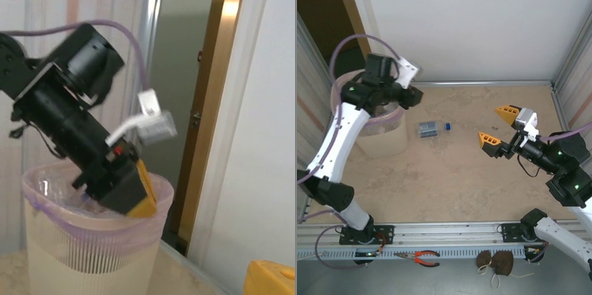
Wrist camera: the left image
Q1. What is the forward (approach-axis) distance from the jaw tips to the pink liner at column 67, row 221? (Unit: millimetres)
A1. 308

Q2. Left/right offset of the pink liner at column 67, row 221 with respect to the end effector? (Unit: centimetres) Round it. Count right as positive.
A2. -8

